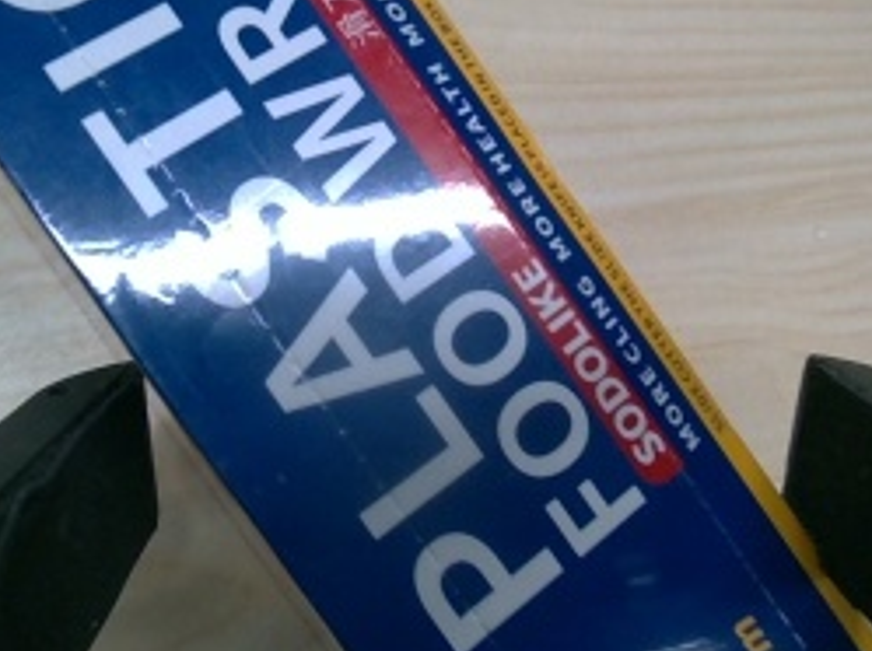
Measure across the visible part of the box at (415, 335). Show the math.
Physical span ≈ 4.3 cm
Edges: (219, 474), (568, 228)
Span in the image = sqrt((568 - 219)^2 + (474 - 228)^2) = 427 px
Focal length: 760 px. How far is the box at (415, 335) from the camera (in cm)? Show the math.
Distance = focal length * physical span / span in the image = 760 * 4.3 / 427 = 7.7 cm
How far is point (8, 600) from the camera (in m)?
0.06
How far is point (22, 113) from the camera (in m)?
0.07
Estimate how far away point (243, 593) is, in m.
0.12
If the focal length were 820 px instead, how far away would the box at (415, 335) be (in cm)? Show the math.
Distance = focal length * physical span / span in the image = 820 * 4.3 / 427 = 8.3 cm
